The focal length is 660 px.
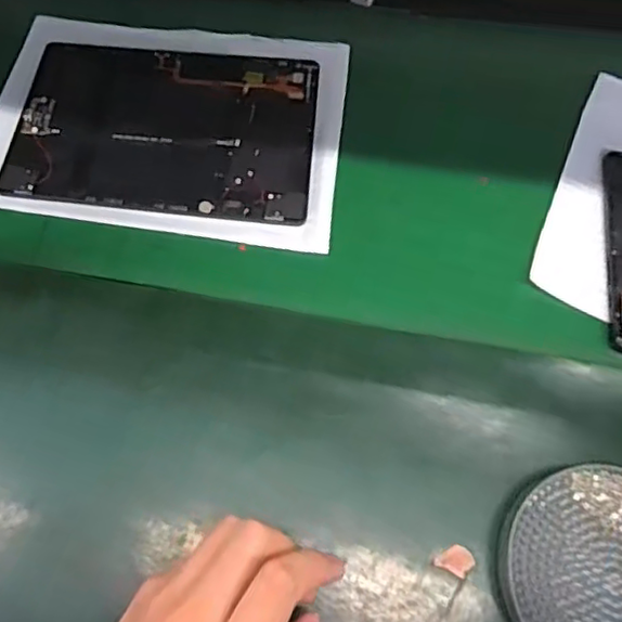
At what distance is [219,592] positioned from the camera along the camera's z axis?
321 mm

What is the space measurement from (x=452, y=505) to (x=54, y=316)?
0.892 ft

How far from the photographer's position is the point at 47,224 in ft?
1.489

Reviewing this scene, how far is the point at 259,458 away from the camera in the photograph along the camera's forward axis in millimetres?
420

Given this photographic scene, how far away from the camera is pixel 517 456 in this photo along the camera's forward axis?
43.1cm

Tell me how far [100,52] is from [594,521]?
473mm

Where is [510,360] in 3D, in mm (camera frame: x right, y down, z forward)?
(120, 26, 446)

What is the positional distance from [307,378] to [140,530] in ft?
0.444

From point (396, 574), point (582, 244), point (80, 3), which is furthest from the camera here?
point (80, 3)

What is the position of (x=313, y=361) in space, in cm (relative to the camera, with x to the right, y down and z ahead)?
(-0.2, 3.0, 43.9)

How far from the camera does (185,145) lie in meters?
0.489

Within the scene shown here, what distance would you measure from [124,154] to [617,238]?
0.358 m

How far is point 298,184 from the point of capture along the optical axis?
0.481 meters

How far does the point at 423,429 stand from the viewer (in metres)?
0.429

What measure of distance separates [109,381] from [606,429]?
30.2 centimetres

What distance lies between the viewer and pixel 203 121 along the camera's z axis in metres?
0.498

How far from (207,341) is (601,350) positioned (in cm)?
25.0

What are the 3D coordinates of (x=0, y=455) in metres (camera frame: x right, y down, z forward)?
(-0.195, 0.089, 0.402)

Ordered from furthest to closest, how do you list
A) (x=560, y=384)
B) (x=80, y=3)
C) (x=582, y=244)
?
(x=80, y=3)
(x=582, y=244)
(x=560, y=384)

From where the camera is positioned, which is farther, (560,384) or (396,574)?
(560,384)

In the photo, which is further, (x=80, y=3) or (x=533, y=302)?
(x=80, y=3)

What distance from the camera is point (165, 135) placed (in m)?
0.492

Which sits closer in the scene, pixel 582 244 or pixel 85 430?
pixel 85 430
